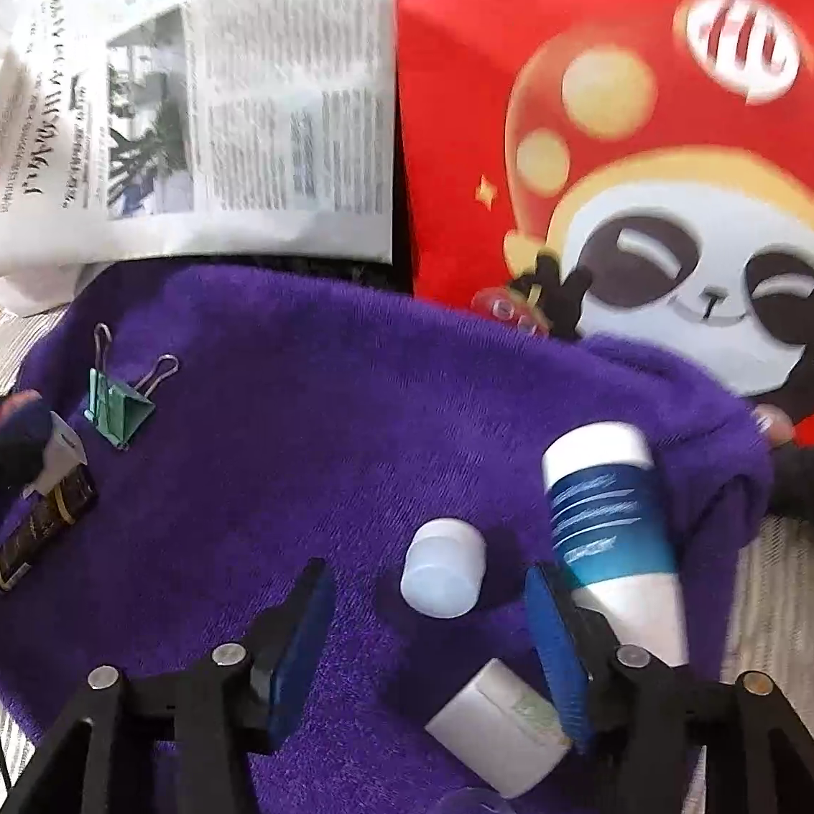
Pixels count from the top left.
Who is nearer to the camera, the white cap @ (443, 570) or the purple towel @ (323, 417)? Answer: the white cap
Any idea how wide the white cap @ (443, 570) is? Answer: around 2.3cm
